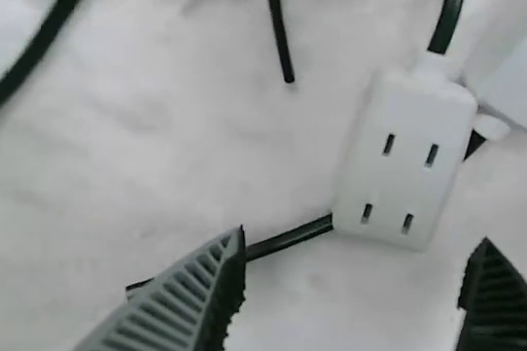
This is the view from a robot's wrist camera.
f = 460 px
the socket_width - 32 millimeters
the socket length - 56 millimeters
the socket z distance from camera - 140 millimeters
